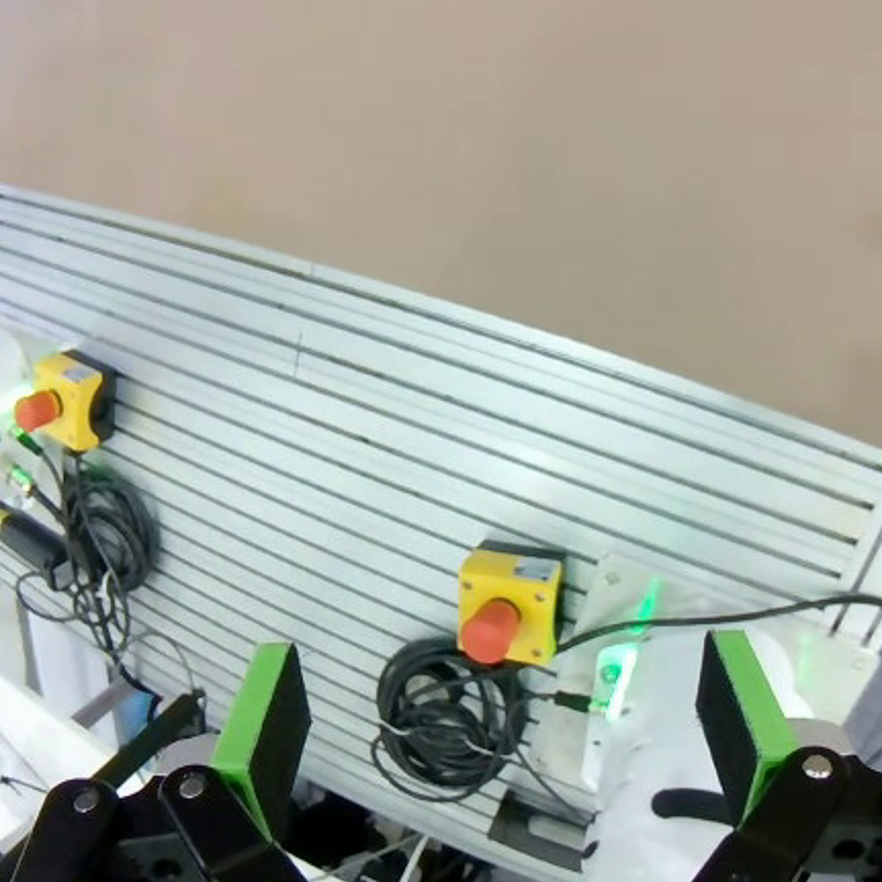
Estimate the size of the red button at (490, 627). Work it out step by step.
Real span ≈ 4.9 cm
Opposite edges: (474, 658), (506, 600)
Span in pixels = √((506 − 474)² + (658 − 600)²) = 66 px
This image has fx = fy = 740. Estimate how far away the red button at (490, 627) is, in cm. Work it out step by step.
Distance from the camera = focal length × real span / span in pixels = 740 × 4.9 / 66 = 54.9 cm
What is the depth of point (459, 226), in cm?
39.3
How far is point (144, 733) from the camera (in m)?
0.56
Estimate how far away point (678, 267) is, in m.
0.36
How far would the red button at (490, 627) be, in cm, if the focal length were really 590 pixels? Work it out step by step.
Distance from the camera = focal length × real span / span in pixels = 590 × 4.9 / 66 = 43.8 cm
